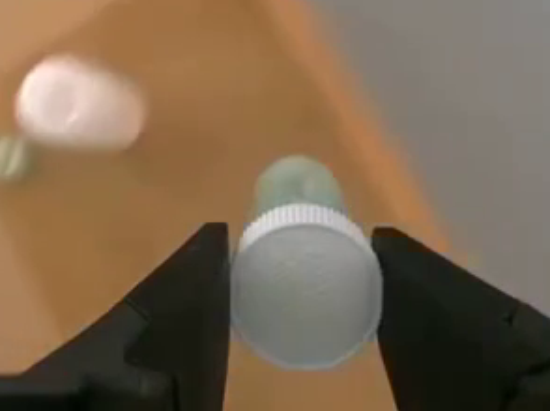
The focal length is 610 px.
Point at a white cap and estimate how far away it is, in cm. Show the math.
Pixel: (307, 286)
Opposite edges: (306, 204), (306, 368)
Size in the image = 368 - 204 = 164 px
Actual size ≈ 2.7 cm
Distance = focal length × actual size / size in the image = 610 × 2.7 / 164 = 10.0 cm
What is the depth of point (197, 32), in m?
0.291
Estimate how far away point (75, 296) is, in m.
0.294
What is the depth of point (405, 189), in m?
0.271
